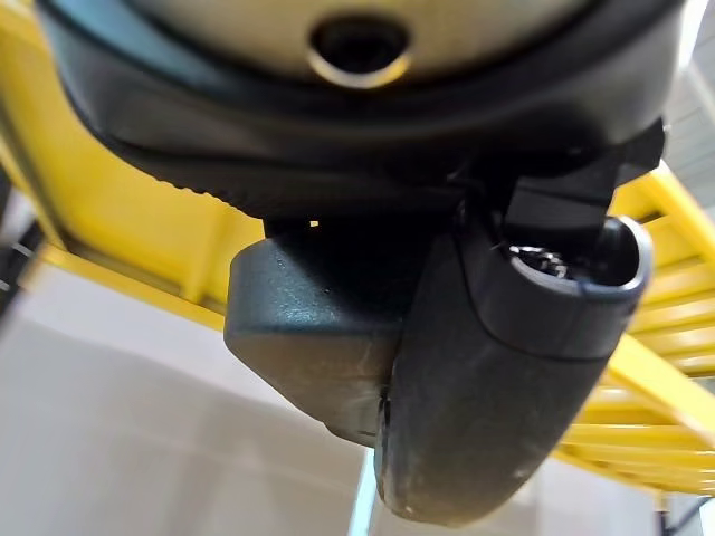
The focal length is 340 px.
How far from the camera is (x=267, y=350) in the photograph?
0.247 ft

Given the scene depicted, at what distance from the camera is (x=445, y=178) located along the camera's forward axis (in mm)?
63

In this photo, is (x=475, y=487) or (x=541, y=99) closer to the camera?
(x=541, y=99)

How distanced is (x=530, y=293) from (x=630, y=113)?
1.22 inches

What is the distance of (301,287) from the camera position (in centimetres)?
7.5

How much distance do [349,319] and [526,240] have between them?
0.125ft

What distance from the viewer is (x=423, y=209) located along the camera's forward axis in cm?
6.8

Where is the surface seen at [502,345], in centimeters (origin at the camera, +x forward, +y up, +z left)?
(5.8, -1.1, -2.2)

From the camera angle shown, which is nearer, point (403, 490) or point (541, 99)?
point (541, 99)

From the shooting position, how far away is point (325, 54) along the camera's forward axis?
5.0 cm

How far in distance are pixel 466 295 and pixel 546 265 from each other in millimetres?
14

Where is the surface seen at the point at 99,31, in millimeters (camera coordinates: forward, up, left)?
(44, 33, 36)

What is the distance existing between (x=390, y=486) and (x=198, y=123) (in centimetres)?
9.3

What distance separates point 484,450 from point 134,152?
3.51 inches

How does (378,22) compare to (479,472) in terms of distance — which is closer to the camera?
(378,22)

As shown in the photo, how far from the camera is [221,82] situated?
5.0 cm

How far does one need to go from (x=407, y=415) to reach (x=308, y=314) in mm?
33

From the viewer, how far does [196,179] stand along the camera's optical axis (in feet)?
0.210

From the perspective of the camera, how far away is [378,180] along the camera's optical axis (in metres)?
0.064

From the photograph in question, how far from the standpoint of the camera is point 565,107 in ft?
0.167

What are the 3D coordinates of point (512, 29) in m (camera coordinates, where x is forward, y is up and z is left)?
(0.046, 0.034, -0.019)
